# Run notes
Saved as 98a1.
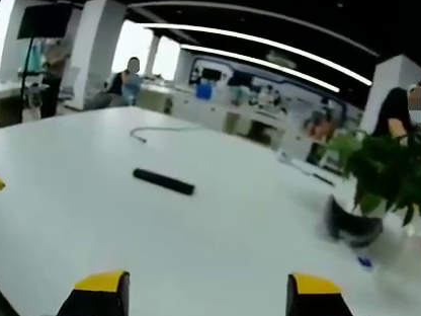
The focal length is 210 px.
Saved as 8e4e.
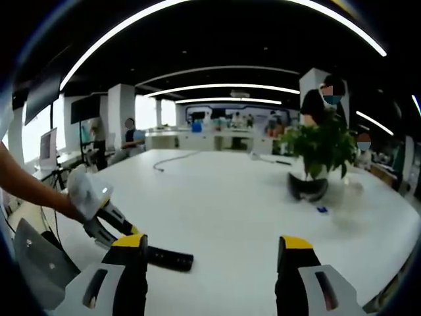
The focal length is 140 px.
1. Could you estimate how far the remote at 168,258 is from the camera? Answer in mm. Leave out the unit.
215
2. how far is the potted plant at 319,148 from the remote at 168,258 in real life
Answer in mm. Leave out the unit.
534
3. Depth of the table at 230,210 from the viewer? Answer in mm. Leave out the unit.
400
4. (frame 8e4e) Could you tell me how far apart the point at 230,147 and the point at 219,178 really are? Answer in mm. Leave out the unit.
4413
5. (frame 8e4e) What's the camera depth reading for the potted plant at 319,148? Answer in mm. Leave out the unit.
367
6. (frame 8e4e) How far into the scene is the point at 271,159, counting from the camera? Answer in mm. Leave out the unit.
965
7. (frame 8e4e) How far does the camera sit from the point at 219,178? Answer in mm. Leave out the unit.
628
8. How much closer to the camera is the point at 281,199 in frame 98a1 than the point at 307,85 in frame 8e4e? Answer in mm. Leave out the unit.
1585
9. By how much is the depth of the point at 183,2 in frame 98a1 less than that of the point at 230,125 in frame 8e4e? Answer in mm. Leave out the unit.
1922
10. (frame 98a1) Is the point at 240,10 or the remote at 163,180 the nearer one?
remote at 163,180
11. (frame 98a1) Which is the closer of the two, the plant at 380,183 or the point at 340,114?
plant at 380,183
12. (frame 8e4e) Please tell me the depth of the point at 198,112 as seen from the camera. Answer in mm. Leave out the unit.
5128
